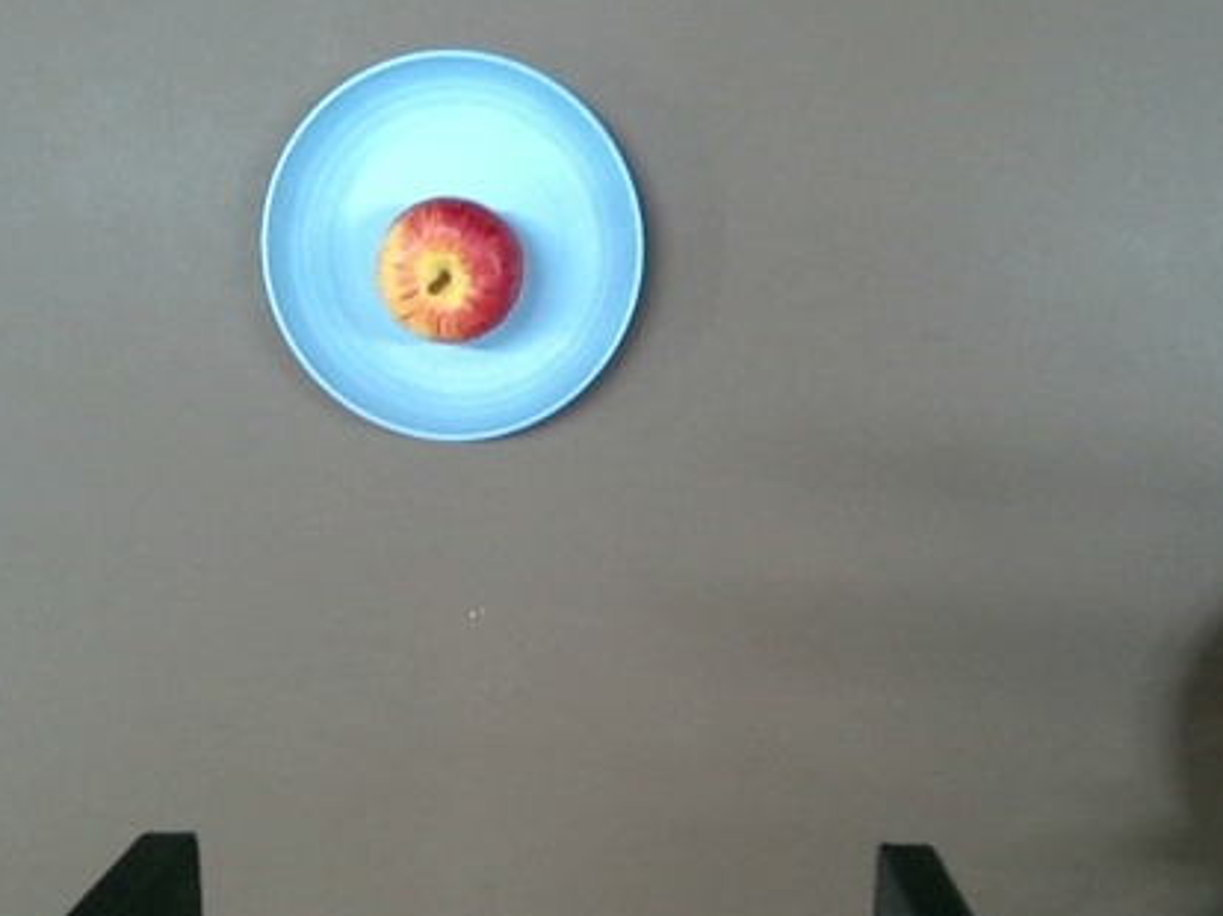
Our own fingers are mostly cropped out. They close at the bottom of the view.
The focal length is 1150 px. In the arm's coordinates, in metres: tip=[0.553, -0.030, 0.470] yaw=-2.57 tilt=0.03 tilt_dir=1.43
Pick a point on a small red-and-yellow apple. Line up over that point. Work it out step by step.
Small red-and-yellow apple: pixel (447, 273)
Going straight down, the gripper lands at: (610, 494)
Offset right in the image ~ -0.075 m
Offset up in the image ~ 0.117 m
Image right, in the arm's axes = (cos(yaw), sin(yaw)) = (cos(-2.57), sin(-2.57)) = (-0.841, -0.541)
Image up, in the arm's axes = (-sin(yaw), cos(yaw)) = (0.541, -0.841)
Move = offset right * image right + offset up * image up = -0.075 * (-0.841, -0.541) + 0.117 * (0.541, -0.841) = (0.126, -0.058) m
New position = tip + move = (0.553, -0.030) + (0.126, -0.058) = (0.679, -0.088) m
Distance to move = sqrt(0.126**2 + (-0.058)**2) = 0.139 m
Already lined up (within 0.02 m)? 0.139 >= 0.02, so no
